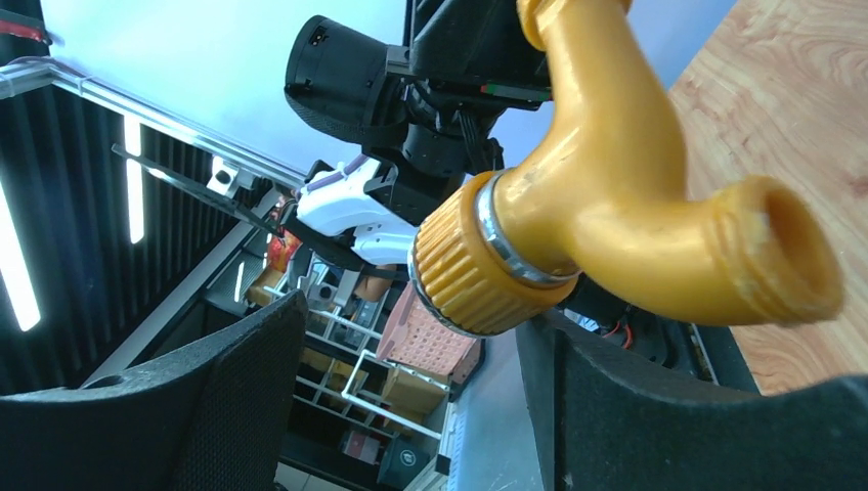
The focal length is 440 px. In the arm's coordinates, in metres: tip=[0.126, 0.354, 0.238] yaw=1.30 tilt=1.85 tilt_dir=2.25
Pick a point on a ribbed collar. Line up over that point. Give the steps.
Ribbed collar: at (461, 270)
Going straight down, the gripper lands: below the picture
Gap right in the picture ≈ 0.025 m
Gap up in the picture ≈ -0.042 m (measured in the arm's xy plane; from this camera angle, the point appears above the landing spot)
Picture right, in the arm's axes = (cos(yaw), sin(yaw)) = (cos(1.30), sin(1.30)) = (0.267, 0.964)
Picture up, in the arm's axes = (-sin(yaw), cos(yaw)) = (-0.964, 0.267)
Move = gap right × picture right + gap up × picture up = 0.025 × (0.267, 0.964) + (-0.042) × (-0.964, 0.267) = (0.047, 0.013) m
New position = tip + move = (0.126, 0.354) + (0.047, 0.013) = (0.173, 0.367) m
Length of the move = √(0.047² + 0.013²) = 0.049 m
Lined up already (within 0.02 m)? 0.049 ≥ 0.02, so no
